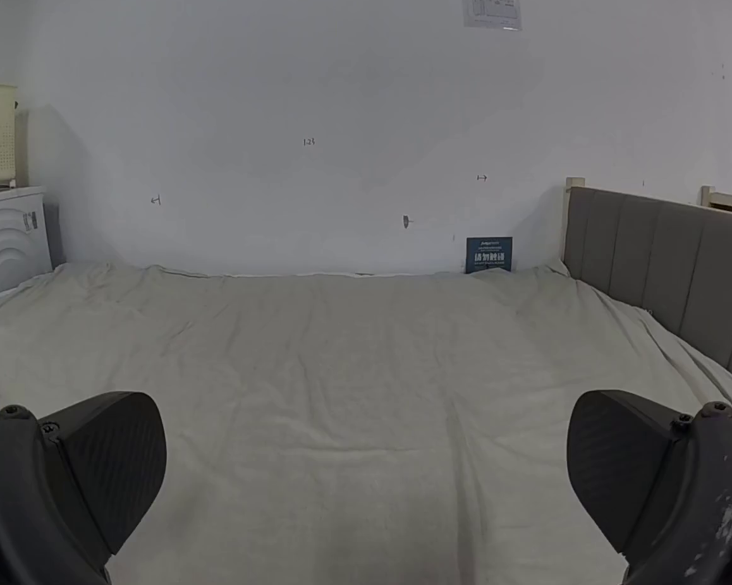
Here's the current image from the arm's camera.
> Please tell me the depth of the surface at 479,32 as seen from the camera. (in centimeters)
98.7 cm.
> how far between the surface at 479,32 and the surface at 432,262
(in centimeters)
86.0 cm.
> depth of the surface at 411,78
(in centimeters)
106.1 cm.
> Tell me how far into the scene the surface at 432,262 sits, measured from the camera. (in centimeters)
127.8 cm.
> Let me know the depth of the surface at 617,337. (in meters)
0.654 m.
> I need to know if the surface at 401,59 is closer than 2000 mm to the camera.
Yes.
